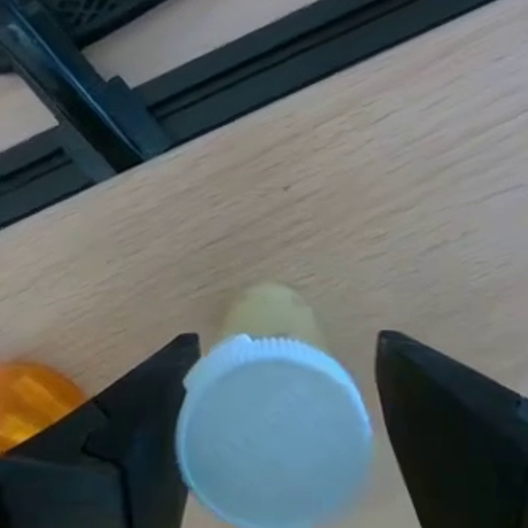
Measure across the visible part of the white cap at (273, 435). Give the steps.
True span ≈ 2.6 cm
Edge pixels: (177, 428), (371, 443)
Span in the image = sqrt((371 - 177)^2 + (443 - 428)^2) = 195 px
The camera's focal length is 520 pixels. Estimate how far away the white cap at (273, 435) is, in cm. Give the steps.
Distance from the camera = focal length * true span / span in the image = 520 * 2.6 / 195 = 6.9 cm
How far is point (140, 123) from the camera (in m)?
0.148
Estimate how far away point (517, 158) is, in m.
0.119
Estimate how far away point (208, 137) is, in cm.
12.4
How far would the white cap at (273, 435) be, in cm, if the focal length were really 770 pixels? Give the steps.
Distance from the camera = focal length * true span / span in the image = 770 * 2.6 / 195 = 10.3 cm
